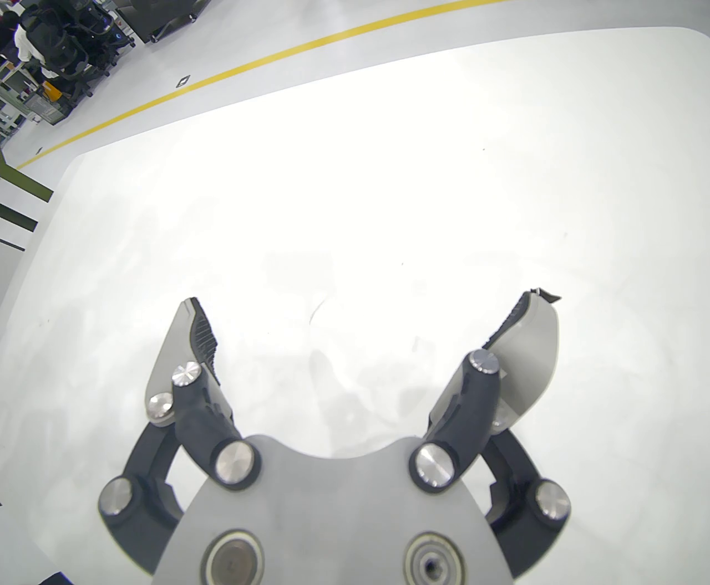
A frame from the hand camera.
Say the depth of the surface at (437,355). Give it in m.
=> 0.180
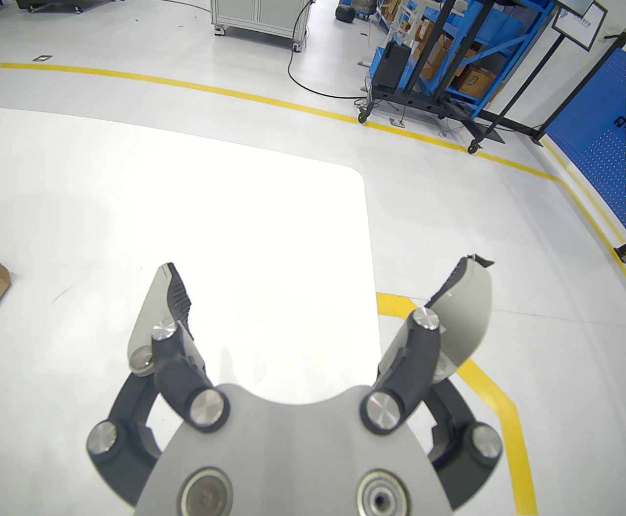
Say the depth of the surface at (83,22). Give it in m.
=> 2.094
